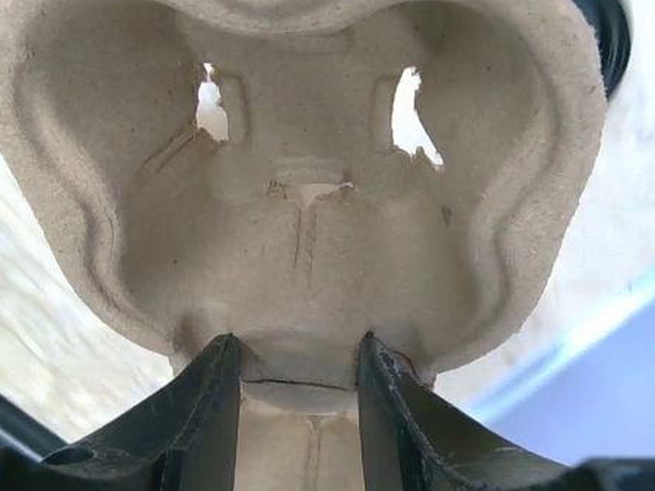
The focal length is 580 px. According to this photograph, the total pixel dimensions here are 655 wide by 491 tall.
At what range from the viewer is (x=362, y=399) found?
0.14m

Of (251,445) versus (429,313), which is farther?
(251,445)

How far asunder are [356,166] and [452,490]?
9.8 centimetres

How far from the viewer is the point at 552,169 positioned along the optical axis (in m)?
0.10

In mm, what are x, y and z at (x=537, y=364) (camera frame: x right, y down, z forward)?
(145, 83, 398)

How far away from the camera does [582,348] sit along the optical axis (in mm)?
405

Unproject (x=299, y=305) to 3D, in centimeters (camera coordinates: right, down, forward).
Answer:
(-0.7, 1.5, 14.2)

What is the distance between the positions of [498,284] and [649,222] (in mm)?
289

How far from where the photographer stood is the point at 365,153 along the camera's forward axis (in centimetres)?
14.0

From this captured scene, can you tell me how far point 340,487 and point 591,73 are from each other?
0.467 ft

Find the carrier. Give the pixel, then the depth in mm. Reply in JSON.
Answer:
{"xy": [282, 169], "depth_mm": 144}

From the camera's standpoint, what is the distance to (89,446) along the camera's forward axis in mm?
76

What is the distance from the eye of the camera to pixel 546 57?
8.4 cm

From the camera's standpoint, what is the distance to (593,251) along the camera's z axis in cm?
36.1

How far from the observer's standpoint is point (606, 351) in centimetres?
40.1

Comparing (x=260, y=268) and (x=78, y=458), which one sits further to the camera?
(x=260, y=268)

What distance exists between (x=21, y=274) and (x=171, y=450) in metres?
0.32

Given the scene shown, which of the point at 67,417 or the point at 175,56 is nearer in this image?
the point at 175,56
